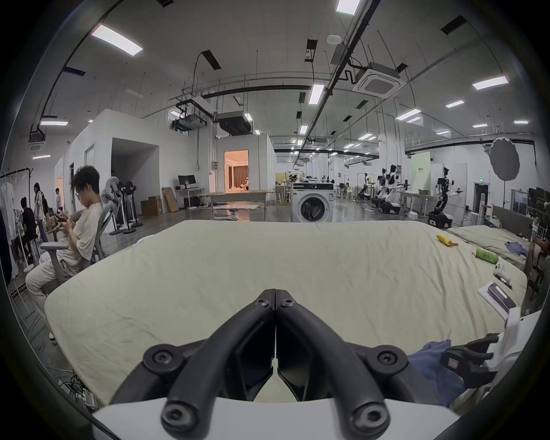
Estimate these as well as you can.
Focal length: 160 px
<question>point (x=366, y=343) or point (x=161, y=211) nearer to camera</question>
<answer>Point (x=366, y=343) is the nearer one.</answer>
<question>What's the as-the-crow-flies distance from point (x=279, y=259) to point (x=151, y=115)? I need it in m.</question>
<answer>10.16 m</answer>
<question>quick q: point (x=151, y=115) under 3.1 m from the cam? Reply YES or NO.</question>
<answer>NO</answer>
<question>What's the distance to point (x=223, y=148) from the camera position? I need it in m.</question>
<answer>Somewhere near 6.72 m.</answer>
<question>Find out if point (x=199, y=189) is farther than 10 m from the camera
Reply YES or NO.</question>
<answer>NO</answer>
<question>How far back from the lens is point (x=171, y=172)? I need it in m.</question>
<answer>4.94 m from the camera.</answer>
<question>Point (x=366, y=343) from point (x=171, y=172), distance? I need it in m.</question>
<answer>Around 6.45 m.</answer>
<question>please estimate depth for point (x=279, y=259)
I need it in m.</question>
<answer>0.58 m from the camera.</answer>
